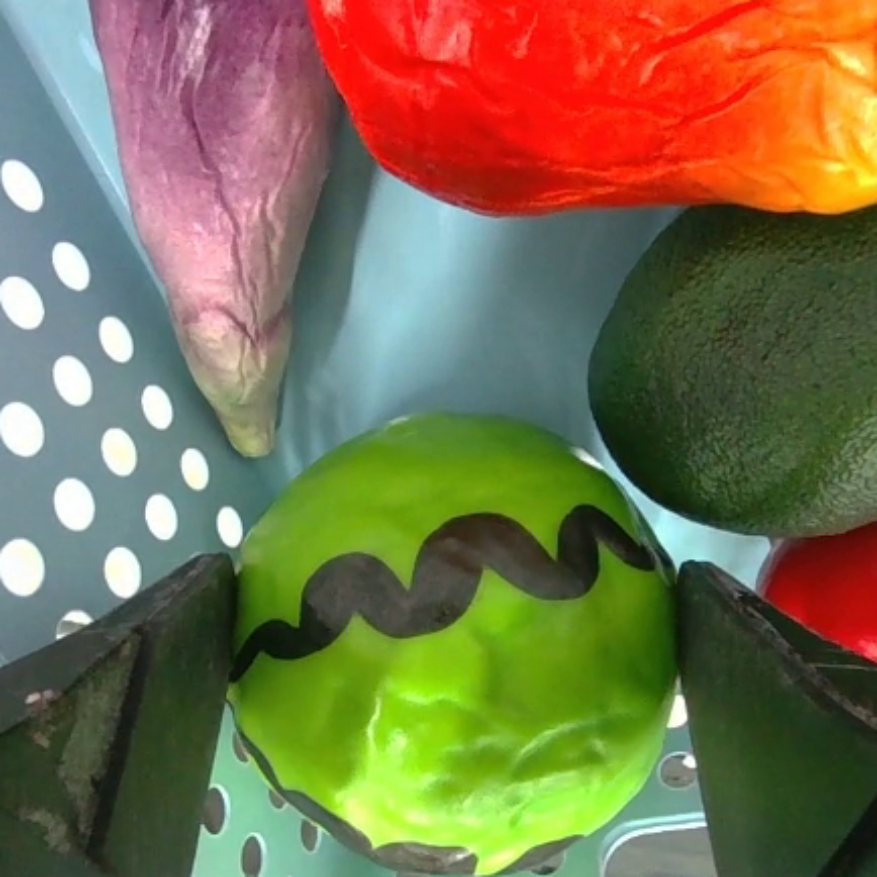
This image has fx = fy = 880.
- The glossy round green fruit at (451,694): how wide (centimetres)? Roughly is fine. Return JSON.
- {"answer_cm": 7}
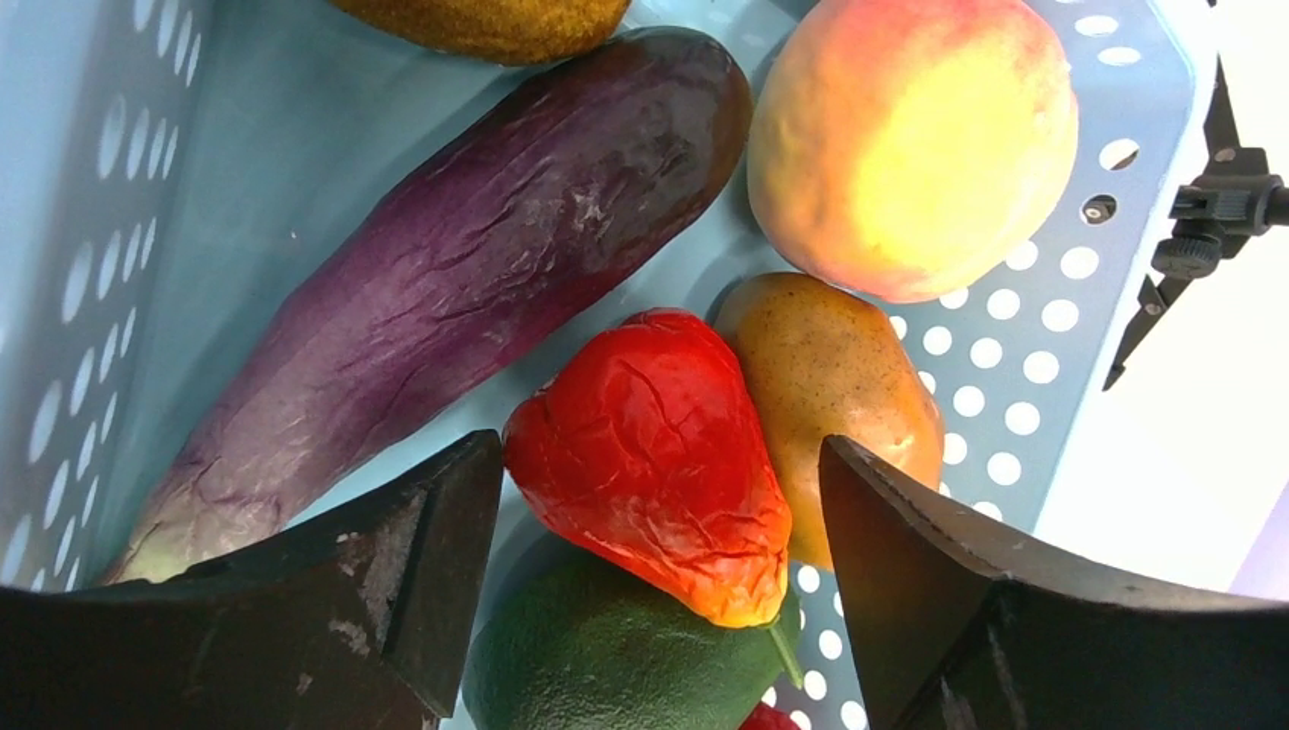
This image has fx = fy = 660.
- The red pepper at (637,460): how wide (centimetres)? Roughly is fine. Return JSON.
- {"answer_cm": 4}
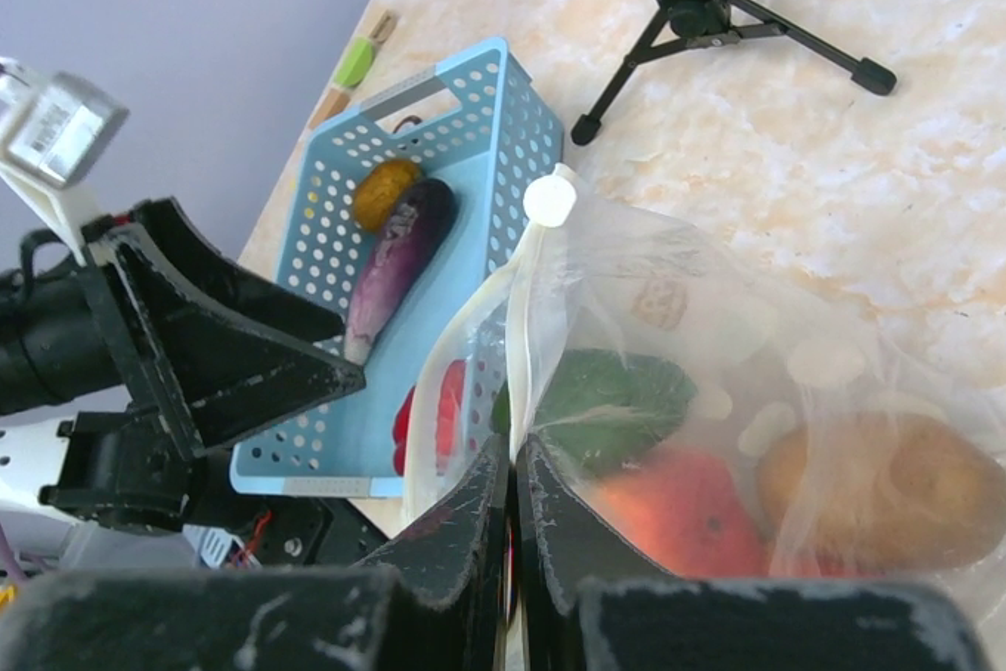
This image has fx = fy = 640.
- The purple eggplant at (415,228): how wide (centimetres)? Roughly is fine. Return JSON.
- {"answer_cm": 4}
